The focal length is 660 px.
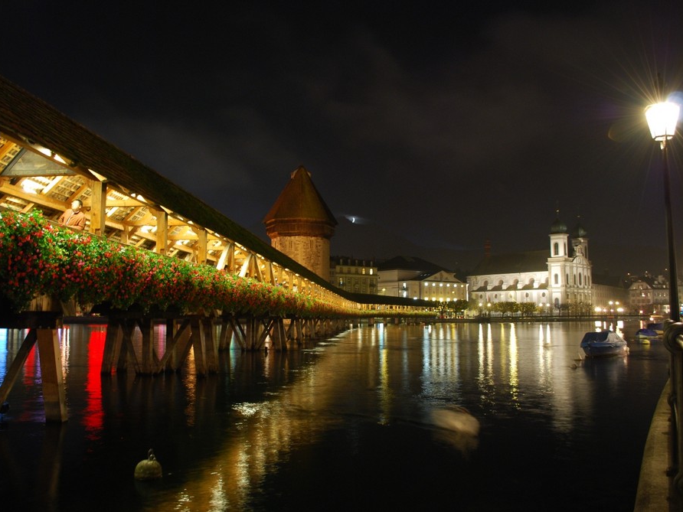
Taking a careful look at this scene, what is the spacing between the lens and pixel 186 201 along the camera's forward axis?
2207 cm

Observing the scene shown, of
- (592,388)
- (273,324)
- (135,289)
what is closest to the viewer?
(135,289)

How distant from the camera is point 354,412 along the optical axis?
1507 centimetres

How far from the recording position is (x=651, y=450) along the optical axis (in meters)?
9.16

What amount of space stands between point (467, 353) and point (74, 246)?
29.4m

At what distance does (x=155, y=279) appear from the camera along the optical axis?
1516cm

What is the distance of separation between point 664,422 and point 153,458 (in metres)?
8.57

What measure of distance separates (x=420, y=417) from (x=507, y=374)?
11210 millimetres

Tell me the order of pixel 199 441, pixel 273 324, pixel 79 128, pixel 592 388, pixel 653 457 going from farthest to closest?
pixel 273 324 > pixel 592 388 > pixel 79 128 > pixel 199 441 > pixel 653 457

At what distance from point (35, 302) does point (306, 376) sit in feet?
42.9

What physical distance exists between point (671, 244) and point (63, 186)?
1364 centimetres

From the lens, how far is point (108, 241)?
42.2ft

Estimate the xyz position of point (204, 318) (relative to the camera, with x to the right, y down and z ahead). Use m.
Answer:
(-4.59, 2.09, 21.85)

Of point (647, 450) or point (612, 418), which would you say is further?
point (612, 418)

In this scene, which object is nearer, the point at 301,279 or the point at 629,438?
the point at 629,438

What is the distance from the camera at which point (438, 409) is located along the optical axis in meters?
15.6

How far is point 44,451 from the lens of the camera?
34.0 ft

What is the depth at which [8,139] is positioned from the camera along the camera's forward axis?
10.8m

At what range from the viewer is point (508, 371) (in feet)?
85.1

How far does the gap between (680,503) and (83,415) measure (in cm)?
1198

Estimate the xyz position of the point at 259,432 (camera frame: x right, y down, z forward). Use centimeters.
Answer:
(-154, 334, 1239)

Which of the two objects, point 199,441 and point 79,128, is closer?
point 199,441

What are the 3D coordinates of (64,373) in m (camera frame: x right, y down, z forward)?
(-10.21, 4.32, 24.07)
